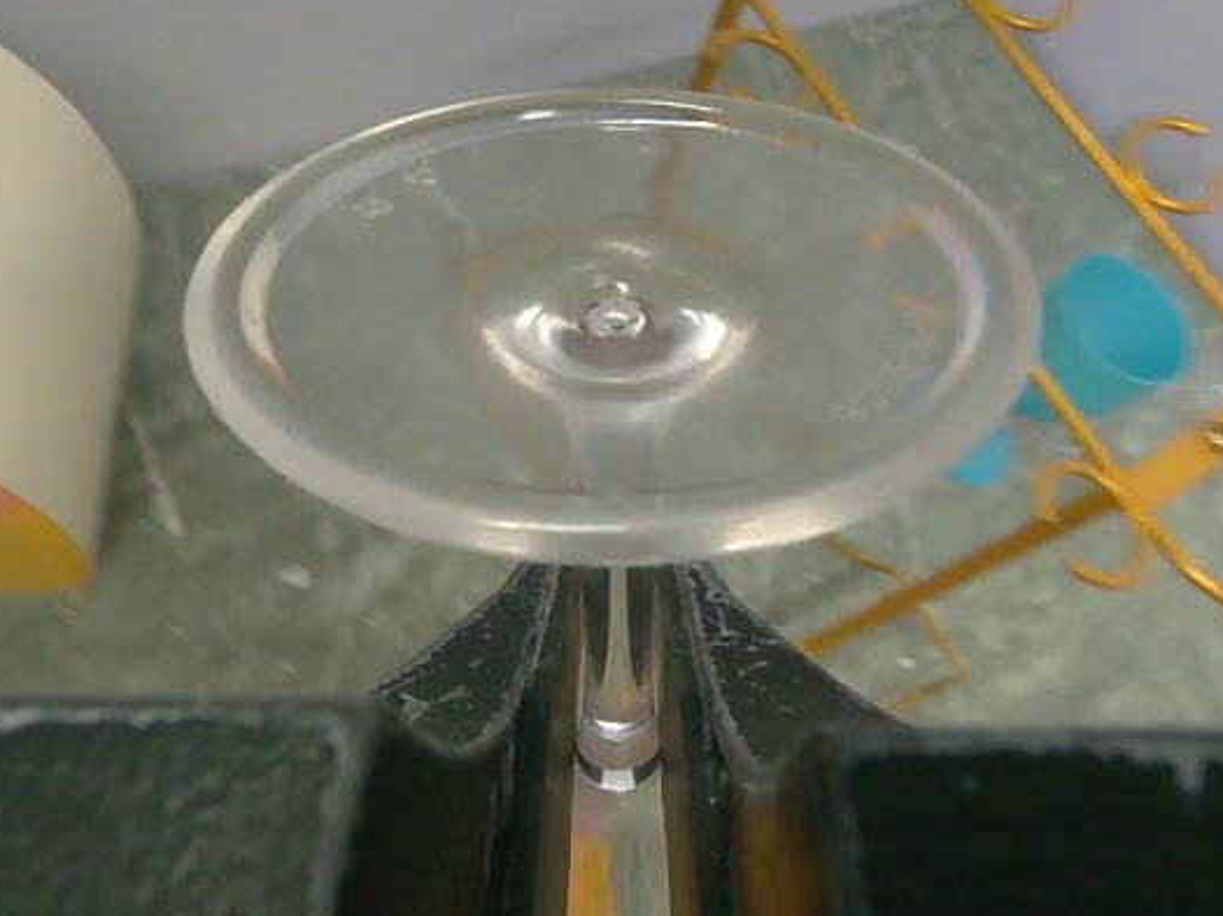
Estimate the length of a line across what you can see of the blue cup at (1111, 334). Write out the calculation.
Actual span ≈ 8.6 cm
Edges: (1076, 265), (1141, 394)
Span in pixels = sqrt((1141 - 1076)^2 + (394 - 265)^2) = 144 px
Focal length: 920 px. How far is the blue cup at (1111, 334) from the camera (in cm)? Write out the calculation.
Distance from the camera = focal length * actual span / span in pixels = 920 * 8.6 / 144 = 54.9 cm
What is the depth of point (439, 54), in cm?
60.5
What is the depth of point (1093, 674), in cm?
59.6
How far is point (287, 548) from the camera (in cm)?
49.8
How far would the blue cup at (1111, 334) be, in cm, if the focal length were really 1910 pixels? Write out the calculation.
Distance from the camera = focal length * actual span / span in pixels = 1910 * 8.6 / 144 = 114.1 cm
